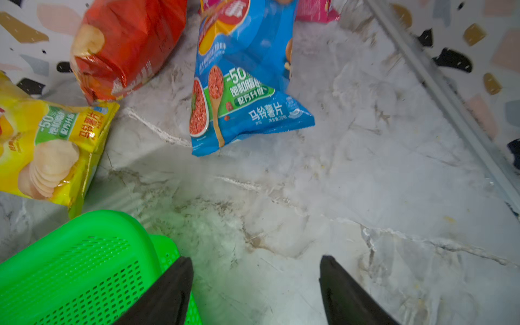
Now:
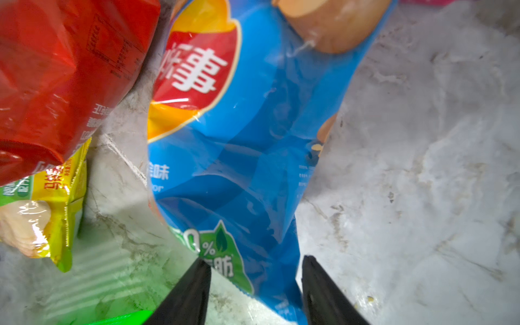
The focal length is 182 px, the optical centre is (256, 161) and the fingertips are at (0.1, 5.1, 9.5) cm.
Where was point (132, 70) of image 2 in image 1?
[166, 53]
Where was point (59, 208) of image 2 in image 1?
[85, 154]
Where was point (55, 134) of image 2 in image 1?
[128, 64]
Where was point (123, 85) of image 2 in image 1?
[160, 58]
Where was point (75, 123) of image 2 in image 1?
[136, 65]
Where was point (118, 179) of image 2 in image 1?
[135, 137]
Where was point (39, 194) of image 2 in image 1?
[75, 138]
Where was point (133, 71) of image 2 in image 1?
[166, 54]
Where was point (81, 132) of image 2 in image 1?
[137, 72]
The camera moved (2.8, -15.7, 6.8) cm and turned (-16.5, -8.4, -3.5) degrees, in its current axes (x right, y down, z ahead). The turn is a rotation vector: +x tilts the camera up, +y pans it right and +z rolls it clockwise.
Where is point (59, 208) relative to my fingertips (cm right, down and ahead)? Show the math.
Match in image 1: (85, 154)
Lens distortion: small
With the camera's turn undone = (85, 154) rotated by (16.5, 8.4, 3.5) degrees = (124, 94)
Shift in y = 94 - 208 = -114 px
Pixels from centre = 94 - 161 = -67 px
Depth = (focal length * move down - pixels from centre * move ahead) / shift = (182 * (-15.7) - (-67) * 6.8) / (-114) = (-2857.4 - (-455.6)) / (-114) = -2401.8 / (-114) = 21.1 cm
Right of the camera: about -22.9 cm
Down from the camera: about 5.1 cm
From the fingertips = (right, down, depth) - fingertips = (-22.9, 5.1, 21.1) - (0.1, 5.1, 9.5) = (-23.0, 0.0, 11.6) cm
Between the fingers? no
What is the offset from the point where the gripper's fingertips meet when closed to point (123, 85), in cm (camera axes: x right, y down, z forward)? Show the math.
Match in image 1: (160, 58)
Lens distortion: small, but non-square pixels can throw off triangulation
Depth: about 16.6 cm
Right of the camera: about -12.2 cm
Down from the camera: about -6.5 cm
From the fingertips = (right, down, depth) - fingertips = (-12.2, -6.5, 16.6) - (0.1, 5.1, 9.5) = (-12.3, -11.6, 7.1) cm
Between the fingers? no
